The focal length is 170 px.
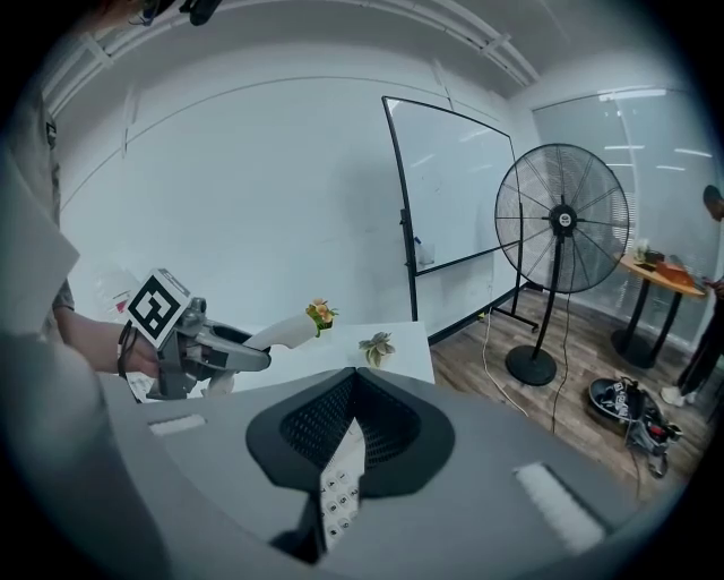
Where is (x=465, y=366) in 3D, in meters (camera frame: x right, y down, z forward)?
(0.796, 0.593, 1.098)

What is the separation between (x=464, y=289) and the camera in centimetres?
134.5

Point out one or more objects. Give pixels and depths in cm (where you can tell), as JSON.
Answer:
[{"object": "whiteboard", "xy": [447, 187], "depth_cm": 74.4}, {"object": "large pedestal fan", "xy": [563, 221]}]

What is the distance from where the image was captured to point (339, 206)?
2.966 feet

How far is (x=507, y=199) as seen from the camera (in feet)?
2.34

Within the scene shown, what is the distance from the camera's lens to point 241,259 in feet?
2.67

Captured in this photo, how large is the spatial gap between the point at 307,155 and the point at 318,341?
939mm

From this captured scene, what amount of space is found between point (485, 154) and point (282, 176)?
1241mm

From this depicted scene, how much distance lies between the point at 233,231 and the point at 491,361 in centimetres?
190.3

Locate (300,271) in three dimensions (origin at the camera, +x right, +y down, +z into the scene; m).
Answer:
(-0.331, -0.091, 0.928)

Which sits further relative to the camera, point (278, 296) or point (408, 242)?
point (278, 296)

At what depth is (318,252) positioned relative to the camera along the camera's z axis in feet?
3.06

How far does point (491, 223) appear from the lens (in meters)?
0.91

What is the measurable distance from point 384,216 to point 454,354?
3.870 feet

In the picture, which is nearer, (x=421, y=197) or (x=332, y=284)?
(x=421, y=197)

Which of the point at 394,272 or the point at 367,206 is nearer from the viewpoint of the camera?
the point at 367,206

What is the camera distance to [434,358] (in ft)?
4.10

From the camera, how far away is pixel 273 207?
0.80m
